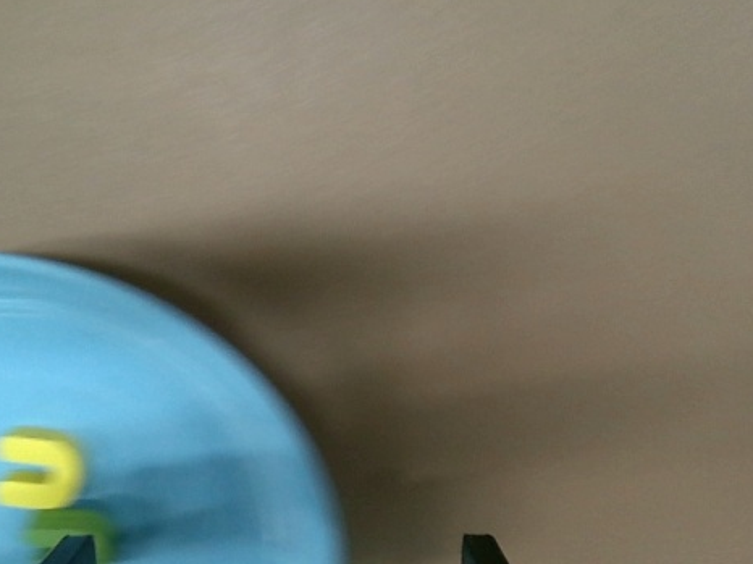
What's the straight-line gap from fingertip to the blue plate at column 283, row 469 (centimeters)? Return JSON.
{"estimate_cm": 2.6}
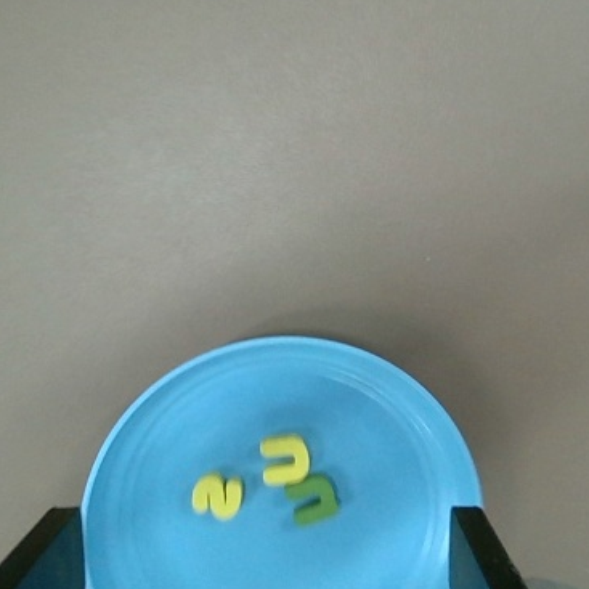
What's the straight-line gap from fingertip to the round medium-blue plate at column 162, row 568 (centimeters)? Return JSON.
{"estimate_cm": 18.2}
